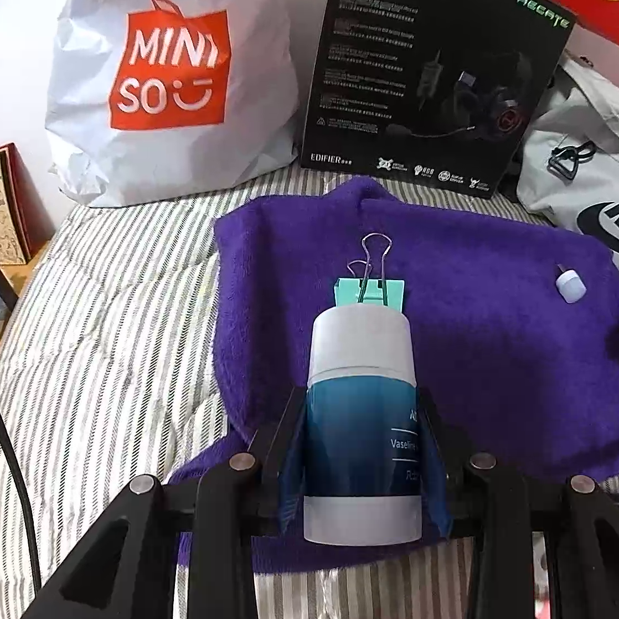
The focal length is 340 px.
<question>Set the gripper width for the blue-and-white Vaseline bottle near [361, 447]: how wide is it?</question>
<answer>About 1.3 in.</answer>
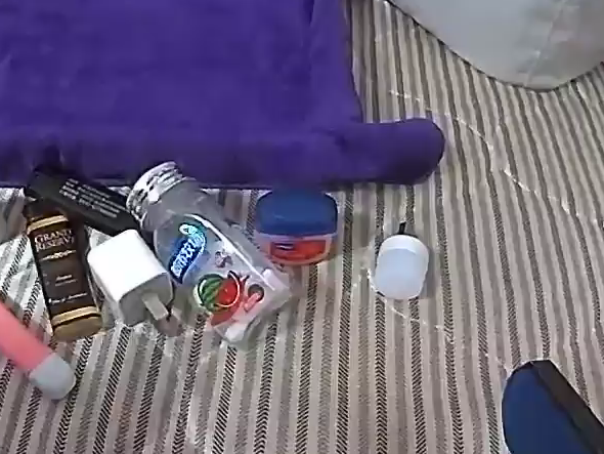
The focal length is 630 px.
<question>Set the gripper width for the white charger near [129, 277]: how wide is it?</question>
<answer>About 1.1 in.</answer>
